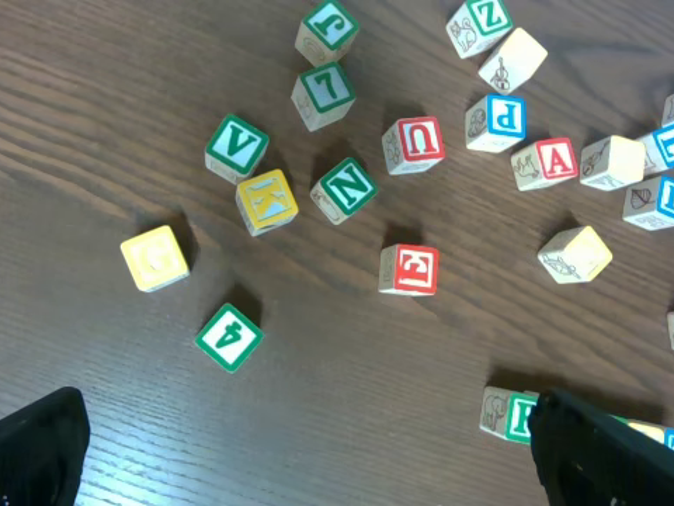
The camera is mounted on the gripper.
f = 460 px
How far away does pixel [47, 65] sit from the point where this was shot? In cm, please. 28.3 centimeters
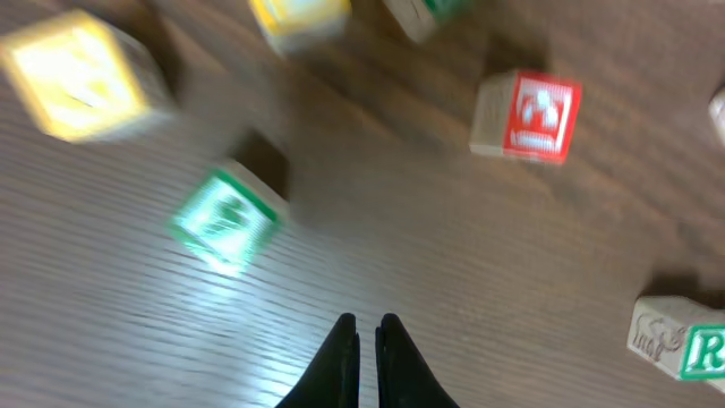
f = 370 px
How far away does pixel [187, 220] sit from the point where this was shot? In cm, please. 12.8 centimeters
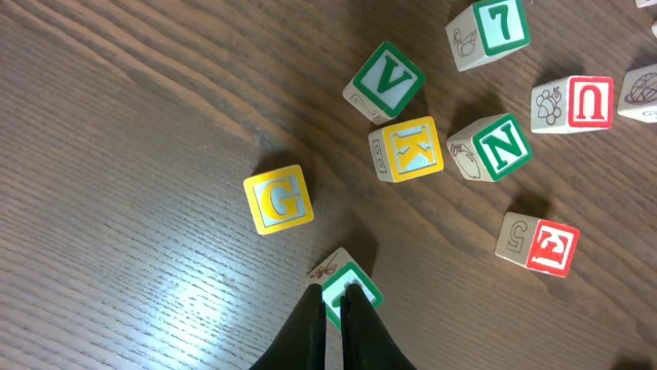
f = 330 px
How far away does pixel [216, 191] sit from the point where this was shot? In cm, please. 19.5 centimeters
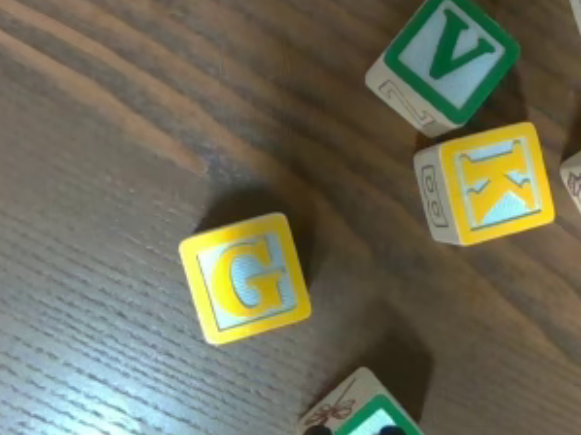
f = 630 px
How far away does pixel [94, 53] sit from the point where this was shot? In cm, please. 20.0 centimeters
